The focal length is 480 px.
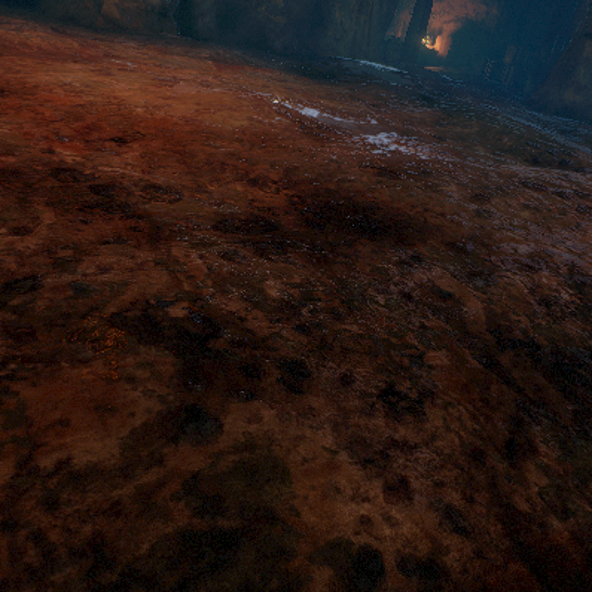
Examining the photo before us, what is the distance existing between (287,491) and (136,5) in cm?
860

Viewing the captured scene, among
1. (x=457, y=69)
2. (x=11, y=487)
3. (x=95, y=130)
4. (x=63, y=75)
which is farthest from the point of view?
(x=457, y=69)

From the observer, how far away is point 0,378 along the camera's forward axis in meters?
1.14

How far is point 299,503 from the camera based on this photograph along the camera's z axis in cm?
101

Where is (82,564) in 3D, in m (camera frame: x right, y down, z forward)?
(-0.37, 0.47, 0.85)

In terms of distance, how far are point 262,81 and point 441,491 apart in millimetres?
5814

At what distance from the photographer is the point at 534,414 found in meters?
1.43

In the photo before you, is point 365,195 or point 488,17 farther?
point 488,17

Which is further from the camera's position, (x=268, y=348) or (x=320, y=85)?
(x=320, y=85)

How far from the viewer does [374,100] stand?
6.09 m

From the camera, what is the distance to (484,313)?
74.6 inches

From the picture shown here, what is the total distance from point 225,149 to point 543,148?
3959mm

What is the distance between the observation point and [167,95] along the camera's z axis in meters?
4.00

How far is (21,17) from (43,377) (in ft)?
24.7

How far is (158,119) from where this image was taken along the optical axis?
344cm

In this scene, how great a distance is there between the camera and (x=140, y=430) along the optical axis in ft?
3.54

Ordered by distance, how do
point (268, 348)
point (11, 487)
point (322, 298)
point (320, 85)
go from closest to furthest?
1. point (11, 487)
2. point (268, 348)
3. point (322, 298)
4. point (320, 85)

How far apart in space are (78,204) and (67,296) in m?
0.79

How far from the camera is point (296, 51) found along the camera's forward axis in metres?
10.4

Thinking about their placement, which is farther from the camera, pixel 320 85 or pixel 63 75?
pixel 320 85

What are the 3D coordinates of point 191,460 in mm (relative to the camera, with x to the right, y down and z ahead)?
(-224, 355, 1044)

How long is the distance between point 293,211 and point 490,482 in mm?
1681

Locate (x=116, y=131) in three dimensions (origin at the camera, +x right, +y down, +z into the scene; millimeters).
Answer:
(-1143, -1057, 3115)
